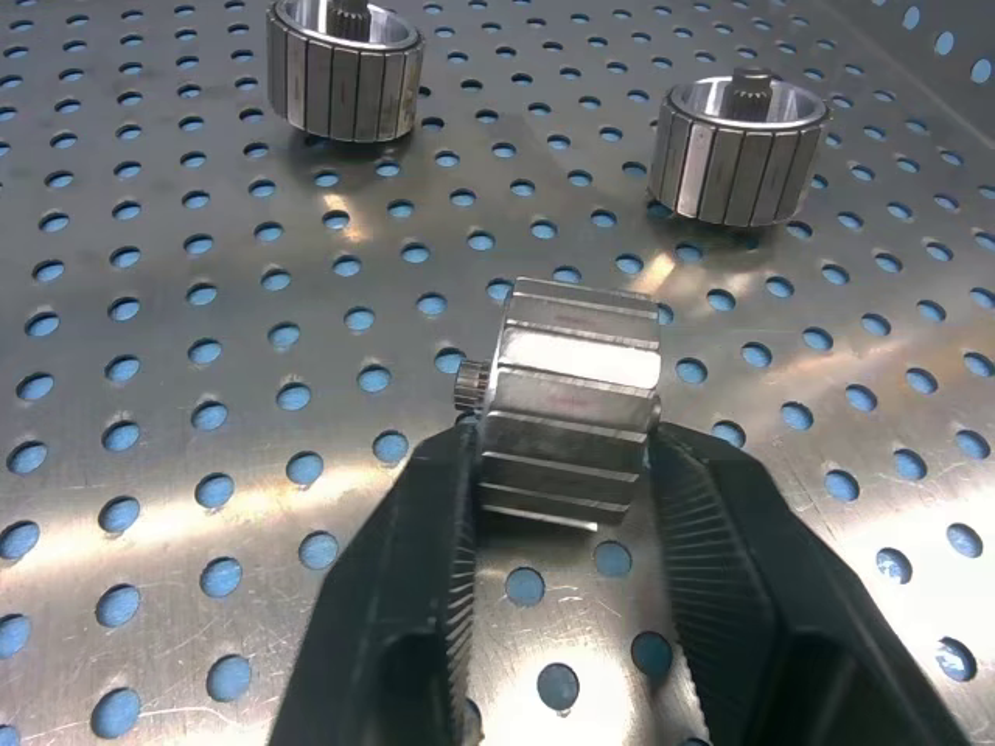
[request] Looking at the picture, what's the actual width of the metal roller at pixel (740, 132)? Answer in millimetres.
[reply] 40 millimetres
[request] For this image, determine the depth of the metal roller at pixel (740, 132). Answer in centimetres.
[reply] 14.8 centimetres
